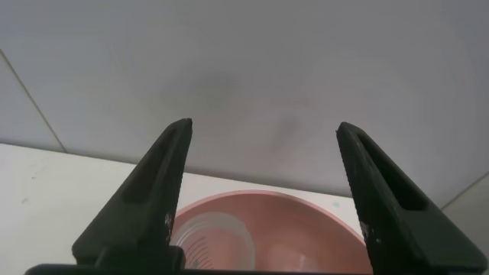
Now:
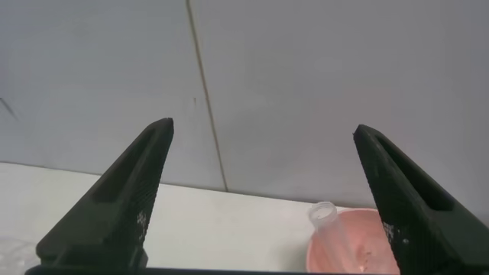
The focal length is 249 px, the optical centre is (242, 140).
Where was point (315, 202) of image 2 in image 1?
[210, 174]
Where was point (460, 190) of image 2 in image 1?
[420, 165]
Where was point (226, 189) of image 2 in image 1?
[64, 149]
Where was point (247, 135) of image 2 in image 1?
[60, 38]
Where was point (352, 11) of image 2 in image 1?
out of view
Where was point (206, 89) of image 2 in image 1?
out of view
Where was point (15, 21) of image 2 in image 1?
out of view
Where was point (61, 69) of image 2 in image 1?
out of view
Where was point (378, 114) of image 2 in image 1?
out of view
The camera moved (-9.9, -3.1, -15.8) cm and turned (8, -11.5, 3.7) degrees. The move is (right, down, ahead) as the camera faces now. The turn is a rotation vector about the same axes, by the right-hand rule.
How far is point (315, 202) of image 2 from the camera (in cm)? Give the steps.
Same point in image 1: (210, 174)
Lens distortion: small
Corrected for the turn = (210, 174) rotated by (-8, 11.5, -3.7) degrees = (263, 211)
Shift in x = 263 − 315 = -52 px
Pixels from centre = 263 − 242 = 21 px
Depth = (focal length × move right − pixels from centre × move ahead) / shift = (249 × (-9.9) − 21 × (-15.8)) / (-52) = (-2465.1 − (-331.8)) / (-52) = -2133.3 / (-52) = 41.0 cm
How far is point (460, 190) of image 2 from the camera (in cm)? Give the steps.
Same point in image 1: (420, 165)
Lens distortion: small
Corrected for the turn = (420, 165) rotated by (-8, 11.5, -3.7) degrees = (518, 193)
Shift in x = 518 − 460 = 58 px
Pixels from centre = 518 − 242 = 276 px
Depth = (focal length × move right − pixels from centre × move ahead) / shift = (249 × (-9.9) − 276 × (-15.8)) / 58 = (-2465.1 − (-4360.8)) / 58 = 1895.7 / 58 = 32.7 cm
